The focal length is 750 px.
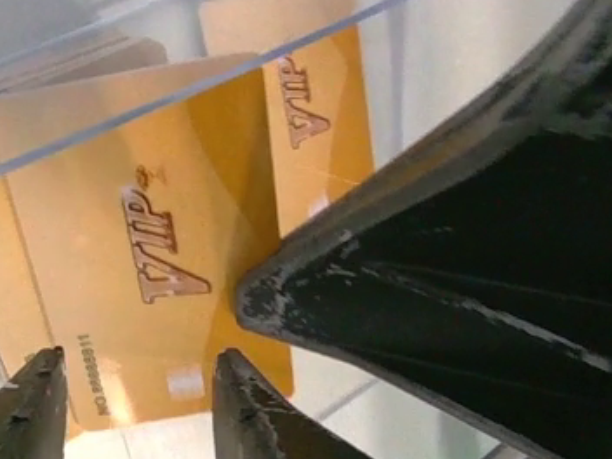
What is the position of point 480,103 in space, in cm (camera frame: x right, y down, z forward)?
(3.0, -2.2, 14.3)

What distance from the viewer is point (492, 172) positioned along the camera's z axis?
0.409 ft

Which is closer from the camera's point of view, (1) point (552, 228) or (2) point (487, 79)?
(1) point (552, 228)

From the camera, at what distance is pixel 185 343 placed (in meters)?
0.17

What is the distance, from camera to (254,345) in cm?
17.7

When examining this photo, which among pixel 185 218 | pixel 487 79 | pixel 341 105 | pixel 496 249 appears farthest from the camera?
pixel 487 79

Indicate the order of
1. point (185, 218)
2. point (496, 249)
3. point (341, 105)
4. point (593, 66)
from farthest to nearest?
point (341, 105), point (185, 218), point (496, 249), point (593, 66)

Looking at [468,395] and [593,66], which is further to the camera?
[468,395]

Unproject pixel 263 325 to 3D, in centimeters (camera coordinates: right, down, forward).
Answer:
(-1.0, 2.1, 16.7)

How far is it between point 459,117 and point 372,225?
0.084ft

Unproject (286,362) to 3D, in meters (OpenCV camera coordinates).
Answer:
(-0.005, 0.032, 0.182)

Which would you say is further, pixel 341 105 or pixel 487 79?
pixel 487 79

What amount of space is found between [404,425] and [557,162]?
236 millimetres

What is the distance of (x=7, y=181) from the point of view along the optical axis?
0.14m

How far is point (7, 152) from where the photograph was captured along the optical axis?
0.459ft

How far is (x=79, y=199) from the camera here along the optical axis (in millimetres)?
151

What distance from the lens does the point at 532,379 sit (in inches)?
5.38

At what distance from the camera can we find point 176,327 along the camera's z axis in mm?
171

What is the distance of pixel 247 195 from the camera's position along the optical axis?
0.16 metres

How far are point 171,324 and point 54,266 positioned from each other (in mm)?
31

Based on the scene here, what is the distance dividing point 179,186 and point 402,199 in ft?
0.15

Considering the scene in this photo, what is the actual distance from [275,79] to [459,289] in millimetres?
100
